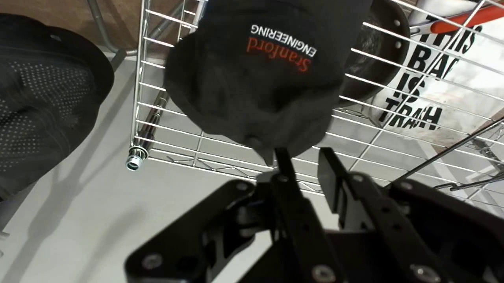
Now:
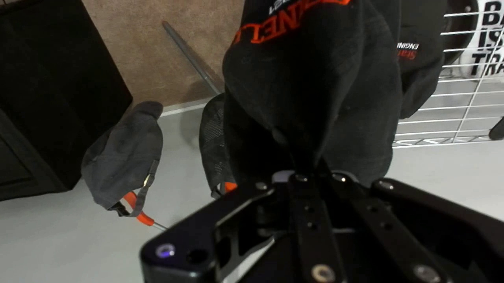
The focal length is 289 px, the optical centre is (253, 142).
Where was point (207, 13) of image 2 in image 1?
out of view
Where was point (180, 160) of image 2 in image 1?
hidden
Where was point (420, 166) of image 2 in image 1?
hidden
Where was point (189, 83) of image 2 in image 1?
[85, 18]
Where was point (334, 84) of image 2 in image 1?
moved
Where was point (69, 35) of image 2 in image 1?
out of view
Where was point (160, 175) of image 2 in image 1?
out of view
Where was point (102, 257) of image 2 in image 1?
out of view
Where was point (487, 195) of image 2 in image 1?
hidden
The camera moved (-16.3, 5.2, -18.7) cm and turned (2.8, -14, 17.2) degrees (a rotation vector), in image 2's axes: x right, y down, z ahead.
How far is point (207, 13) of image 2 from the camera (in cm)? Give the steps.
Match in image 1: out of view, so can't triangulate
Depth by eye ≈ 139.6 cm
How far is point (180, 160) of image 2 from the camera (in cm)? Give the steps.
Match in image 1: hidden, so can't triangulate
Depth by eye ≈ 127.1 cm
